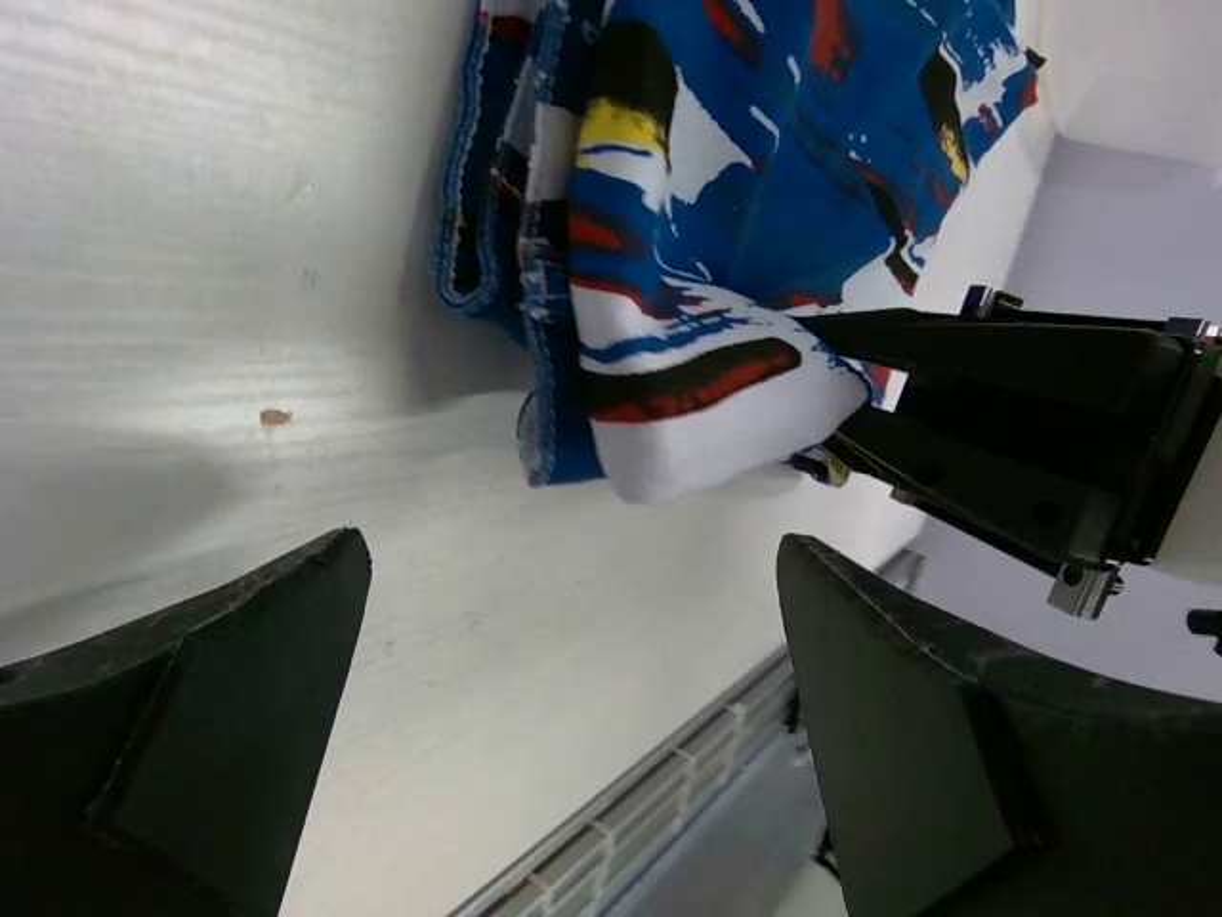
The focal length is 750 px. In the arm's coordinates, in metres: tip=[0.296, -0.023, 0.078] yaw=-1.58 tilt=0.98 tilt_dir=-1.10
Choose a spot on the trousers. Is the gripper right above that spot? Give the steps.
Trousers: pixel (728, 209)
Going straight down, the gripper lands at: (373, 461)
Offset right in the image ≈ 0.109 m
Offset up in the image ≈ 0.048 m
Image right, in the arm's axes = (cos(yaw), sin(yaw)) = (cos(-1.58), sin(-1.58)) = (-0.009, -1.000)
Image up, in the arm's axes = (-sin(yaw), cos(yaw)) = (1.000, -0.009)
Move = offset right × image right + offset up × image up = 0.109 × (-0.009, -1.000) + 0.048 × (1.000, -0.009) = (0.047, -0.109) m
Goal = tip + move = (0.296, -0.023) + (0.047, -0.109) = (0.343, -0.132) m
Distance to move = √(0.047² + (-0.109)²) = 0.119 m
Lined up (within 0.02 m)? 0.119 ≥ 0.02, so no
